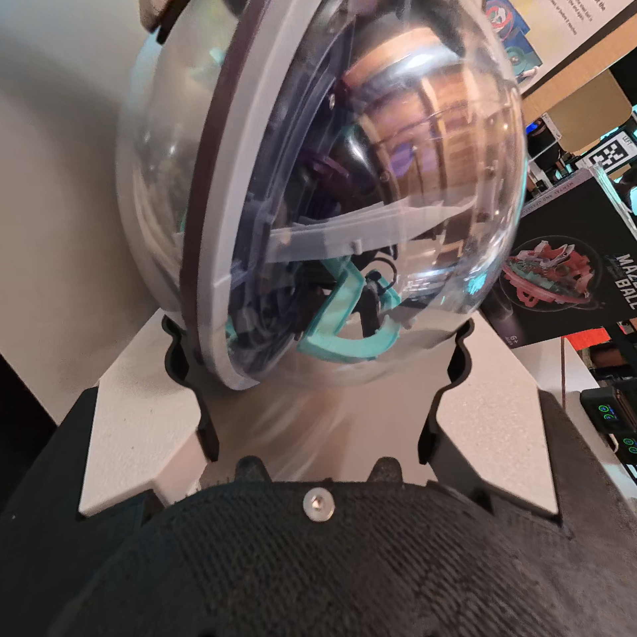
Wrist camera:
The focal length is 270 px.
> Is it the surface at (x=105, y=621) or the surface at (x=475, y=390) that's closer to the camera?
the surface at (x=105, y=621)
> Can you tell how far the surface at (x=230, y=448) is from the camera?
approximately 5.7 inches
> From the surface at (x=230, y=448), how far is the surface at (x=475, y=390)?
approximately 4.9 inches
